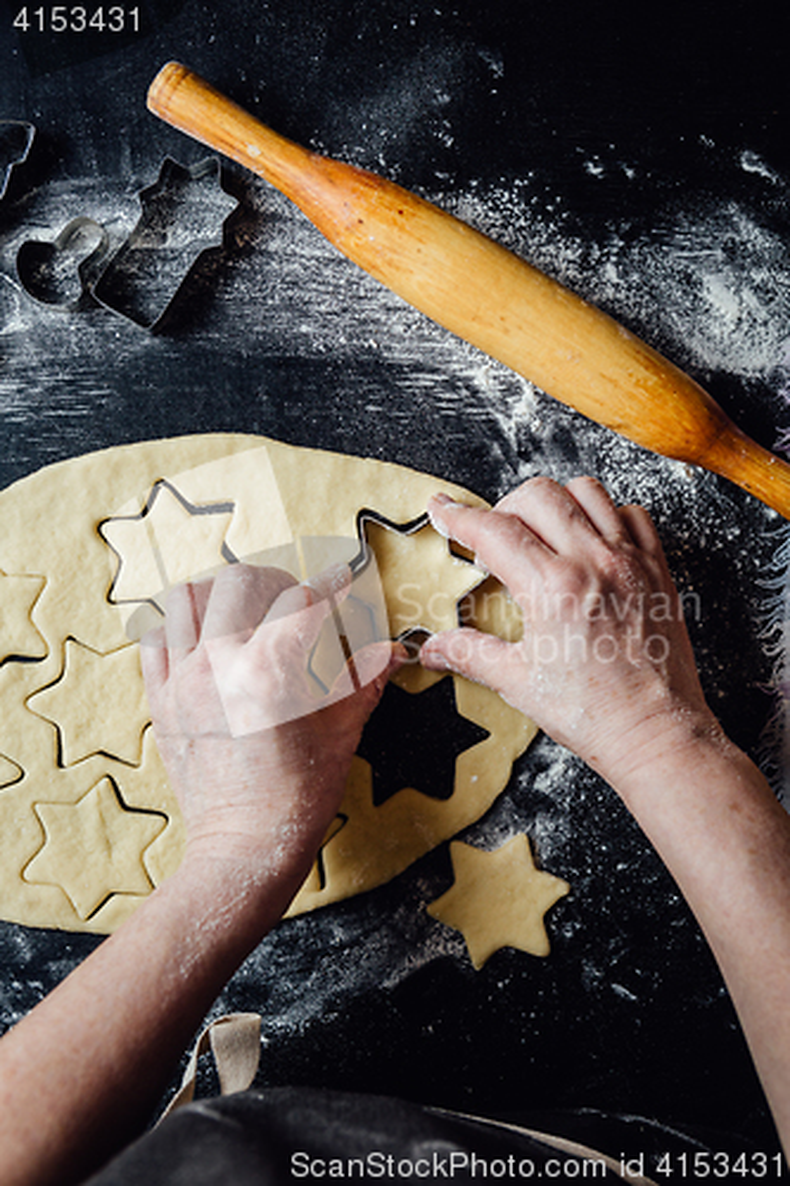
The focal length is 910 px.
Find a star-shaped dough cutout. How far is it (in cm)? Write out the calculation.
Location: (499, 900)
Edges: (456, 881), (542, 919)
Apparent span = √((542 - 456)² + (919 - 881)²) = 94 px
Physical span ≈ 4.6 cm
Depth = focal length · physical span / apparent span = 910 · 4.6 / 94 = 44.5 cm
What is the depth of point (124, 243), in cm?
45.5
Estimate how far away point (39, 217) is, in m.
0.463
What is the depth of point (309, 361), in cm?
45.9
